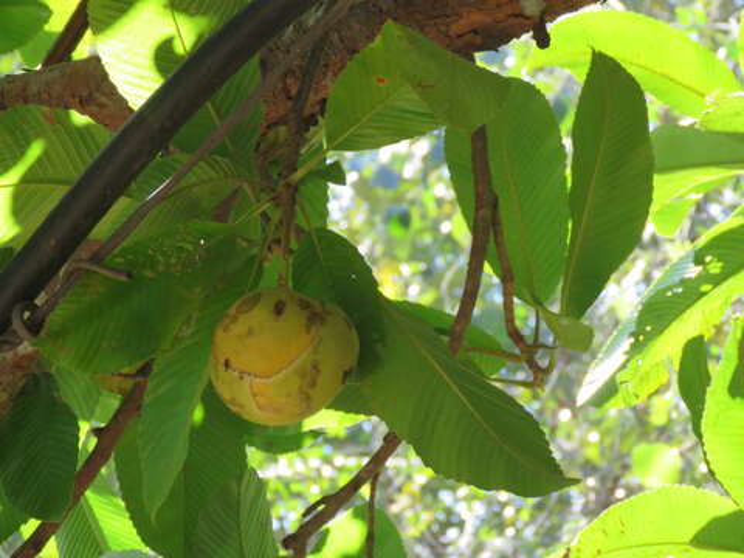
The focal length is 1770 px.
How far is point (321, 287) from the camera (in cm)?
115.7
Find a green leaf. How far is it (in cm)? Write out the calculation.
Pixel: (185, 378)
Endpoints: (144, 502), (234, 239)
Span in pixels = √((234 − 144)² + (502 − 239)²) = 278 px
Physical span ≈ 17.2 cm
Depth = focal length × physical span ÷ span in pixels = 1770 × 17.2 ÷ 278 = 109.5 cm
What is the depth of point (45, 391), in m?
1.240
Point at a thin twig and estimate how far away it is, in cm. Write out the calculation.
Pixel: (476, 237)
Endpoints: (456, 354), (484, 126)
Span in pixels = √((484 − 456)² + (354 − 126)²) = 230 px
Physical span ≈ 16.6 cm
Depth = focal length × physical span ÷ span in pixels = 1770 × 16.6 ÷ 230 = 127.7 cm
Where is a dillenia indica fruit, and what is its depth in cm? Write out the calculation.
Pixel: (281, 355)
Endpoints: (213, 380), (355, 330)
Span in pixels = √((355 − 213)² + (380 − 330)²) = 151 px
Physical span ≈ 9.3 cm
Depth = focal length × physical span ÷ span in pixels = 1770 × 9.3 ÷ 151 = 109.0 cm
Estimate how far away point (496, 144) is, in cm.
129.8
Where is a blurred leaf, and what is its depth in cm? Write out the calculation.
Pixel: (605, 180)
Endpoints: (580, 316), (620, 65)
Span in pixels = √((620 − 580)² + (316 − 65)²) = 254 px
Physical span ≈ 17.9 cm
Depth = focal length × physical span ÷ span in pixels = 1770 × 17.9 ÷ 254 = 124.7 cm
